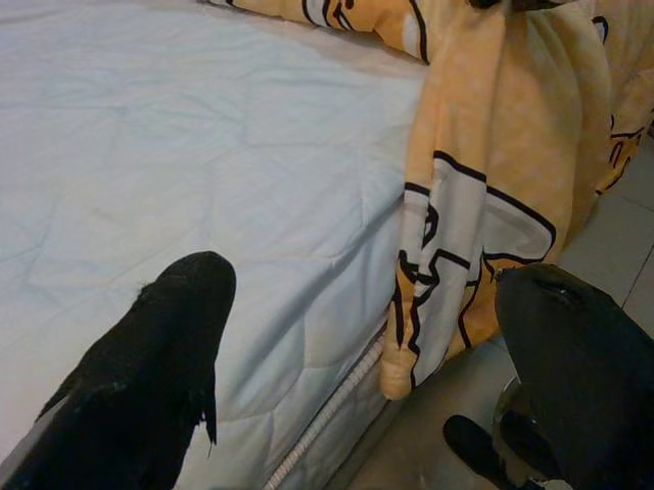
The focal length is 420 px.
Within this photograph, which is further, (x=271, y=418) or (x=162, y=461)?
(x=271, y=418)

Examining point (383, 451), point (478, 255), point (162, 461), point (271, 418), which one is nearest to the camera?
point (162, 461)

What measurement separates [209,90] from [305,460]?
0.334 metres

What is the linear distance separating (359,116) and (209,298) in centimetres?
30.6

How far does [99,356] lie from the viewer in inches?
2.46

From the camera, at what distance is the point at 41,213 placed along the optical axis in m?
0.327

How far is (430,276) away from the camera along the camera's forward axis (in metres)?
0.339

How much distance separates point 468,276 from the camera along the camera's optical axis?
386 millimetres

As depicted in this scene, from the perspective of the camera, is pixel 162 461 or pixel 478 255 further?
pixel 478 255

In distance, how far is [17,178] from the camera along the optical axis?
0.349m

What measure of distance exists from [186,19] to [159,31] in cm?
3.2

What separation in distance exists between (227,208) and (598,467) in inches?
11.29

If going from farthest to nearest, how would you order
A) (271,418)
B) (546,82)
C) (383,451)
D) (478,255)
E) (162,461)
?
(383,451) → (478,255) → (546,82) → (271,418) → (162,461)

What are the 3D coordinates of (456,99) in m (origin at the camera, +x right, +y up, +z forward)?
(0.099, 0.116, 0.330)

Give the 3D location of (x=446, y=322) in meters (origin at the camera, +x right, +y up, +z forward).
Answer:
(0.103, -0.067, 0.374)

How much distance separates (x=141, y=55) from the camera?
0.431 m

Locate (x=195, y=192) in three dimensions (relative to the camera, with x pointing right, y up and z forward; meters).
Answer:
(-0.105, 0.042, 0.328)

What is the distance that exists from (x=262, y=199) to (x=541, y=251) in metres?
0.280

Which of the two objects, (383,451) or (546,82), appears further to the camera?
(383,451)

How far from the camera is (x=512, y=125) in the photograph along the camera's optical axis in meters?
0.346

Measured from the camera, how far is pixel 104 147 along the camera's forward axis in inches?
14.23

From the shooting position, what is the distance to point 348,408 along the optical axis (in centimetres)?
35.8

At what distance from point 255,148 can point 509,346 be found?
0.965 ft
